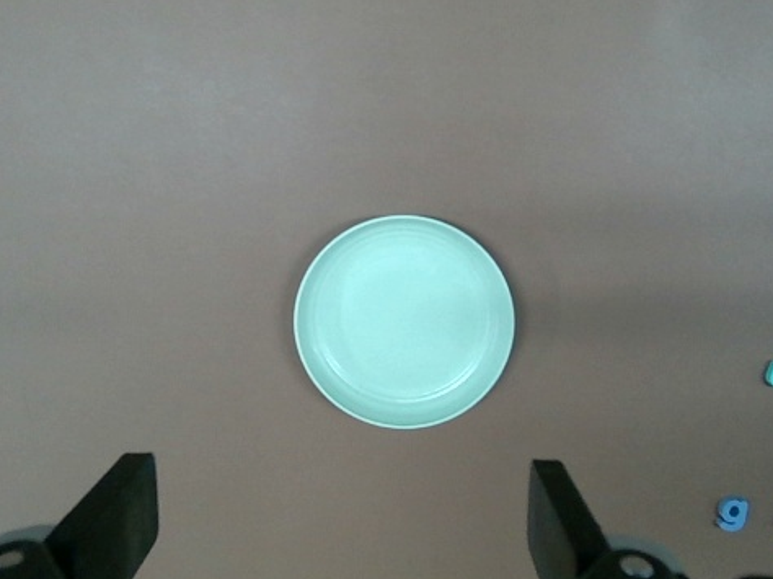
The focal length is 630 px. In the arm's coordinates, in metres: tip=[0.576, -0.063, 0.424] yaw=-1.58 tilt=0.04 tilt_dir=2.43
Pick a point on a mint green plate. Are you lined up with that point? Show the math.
Mint green plate: at (405, 322)
Where the gripper would land: (385, 262)
Error right in the image: about 0.017 m
Error up in the image: about -0.057 m
Image right, in the arm's axes = (cos(yaw), sin(yaw)) = (cos(-1.58), sin(-1.58)) = (-0.009, -1.000)
Image up, in the arm's axes = (-sin(yaw), cos(yaw)) = (1.000, -0.009)
Move = error right * image right + error up * image up = 0.017 * (-0.009, -1.000) + (-0.057) * (1.000, -0.009) = (-0.057, -0.016) m
Target = tip + move = (0.576, -0.063) + (-0.057, -0.016) = (0.519, -0.079) m
Length of the move = sqrt((-0.057)^2 + (-0.016)^2) = 0.059 m
Lined up (within 0.02 m)? 0.059 >= 0.02, so no
